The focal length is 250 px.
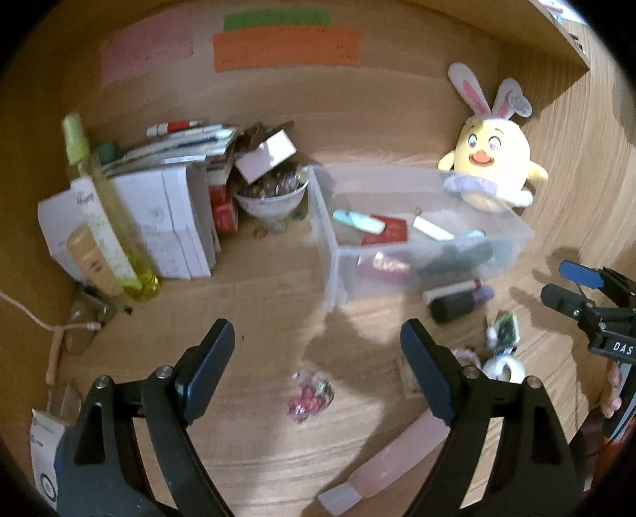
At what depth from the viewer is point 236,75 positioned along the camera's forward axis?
253mm

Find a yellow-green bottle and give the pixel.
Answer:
[107, 215]

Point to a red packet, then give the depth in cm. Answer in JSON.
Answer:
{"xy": [388, 233], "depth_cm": 30.0}

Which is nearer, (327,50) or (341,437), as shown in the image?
(341,437)

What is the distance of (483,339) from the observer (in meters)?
0.199

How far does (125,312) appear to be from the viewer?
21.4 cm

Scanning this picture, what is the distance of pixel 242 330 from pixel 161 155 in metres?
0.197

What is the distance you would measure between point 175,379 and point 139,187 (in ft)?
0.635

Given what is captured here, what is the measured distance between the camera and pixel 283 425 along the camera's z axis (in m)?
0.151

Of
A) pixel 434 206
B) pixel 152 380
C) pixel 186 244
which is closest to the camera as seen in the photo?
pixel 152 380

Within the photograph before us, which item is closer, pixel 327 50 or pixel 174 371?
pixel 174 371

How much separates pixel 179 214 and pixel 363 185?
232mm

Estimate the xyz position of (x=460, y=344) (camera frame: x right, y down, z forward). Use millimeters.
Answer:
(138, 85, 197)

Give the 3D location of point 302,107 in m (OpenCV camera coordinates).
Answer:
(-0.022, -0.220, 0.310)

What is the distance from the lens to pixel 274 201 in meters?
0.286

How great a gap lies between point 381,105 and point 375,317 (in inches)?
12.74

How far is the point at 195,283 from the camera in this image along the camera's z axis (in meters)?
0.254

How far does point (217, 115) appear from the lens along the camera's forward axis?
28.4 cm

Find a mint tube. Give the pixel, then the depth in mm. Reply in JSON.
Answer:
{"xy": [358, 221], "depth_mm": 305}

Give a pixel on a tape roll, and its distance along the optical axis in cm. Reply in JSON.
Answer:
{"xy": [503, 368], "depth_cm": 14.1}

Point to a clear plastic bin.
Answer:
(338, 263)

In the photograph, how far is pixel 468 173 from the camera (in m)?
0.341

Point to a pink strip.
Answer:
(147, 45)
